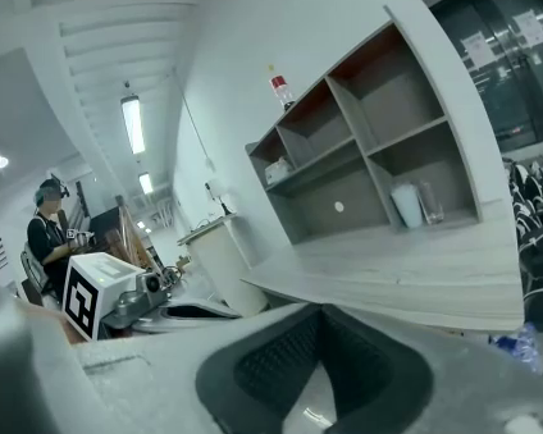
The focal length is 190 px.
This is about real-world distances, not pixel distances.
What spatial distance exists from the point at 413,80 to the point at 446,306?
588 mm

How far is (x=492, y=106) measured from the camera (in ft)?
4.111

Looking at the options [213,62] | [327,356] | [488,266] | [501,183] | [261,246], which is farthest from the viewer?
[261,246]

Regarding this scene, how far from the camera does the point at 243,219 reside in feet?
5.874

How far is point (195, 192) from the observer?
2877 mm

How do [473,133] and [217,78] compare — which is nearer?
[473,133]

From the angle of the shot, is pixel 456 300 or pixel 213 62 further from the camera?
pixel 213 62

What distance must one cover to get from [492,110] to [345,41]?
2853mm

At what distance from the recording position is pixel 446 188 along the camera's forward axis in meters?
0.433

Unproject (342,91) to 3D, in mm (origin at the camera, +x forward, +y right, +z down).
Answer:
(512, 207, -401)

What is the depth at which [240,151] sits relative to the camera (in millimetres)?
1345

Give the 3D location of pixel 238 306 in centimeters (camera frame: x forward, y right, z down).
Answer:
(138.2, -25.4, 64.7)

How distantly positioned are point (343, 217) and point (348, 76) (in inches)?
23.06

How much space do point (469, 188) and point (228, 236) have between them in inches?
55.87

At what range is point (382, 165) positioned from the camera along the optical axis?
0.542 m

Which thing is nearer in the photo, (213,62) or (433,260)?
(433,260)

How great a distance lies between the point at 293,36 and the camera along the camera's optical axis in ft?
2.058

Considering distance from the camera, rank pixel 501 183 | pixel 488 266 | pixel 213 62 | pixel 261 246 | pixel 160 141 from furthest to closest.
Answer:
1. pixel 160 141
2. pixel 261 246
3. pixel 213 62
4. pixel 501 183
5. pixel 488 266

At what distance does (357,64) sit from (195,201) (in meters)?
3.032

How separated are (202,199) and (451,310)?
2.772 metres

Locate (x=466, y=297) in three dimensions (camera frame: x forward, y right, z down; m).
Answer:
(0.190, 0.289, 0.134)

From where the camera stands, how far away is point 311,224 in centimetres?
105.4

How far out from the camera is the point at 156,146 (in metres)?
3.306
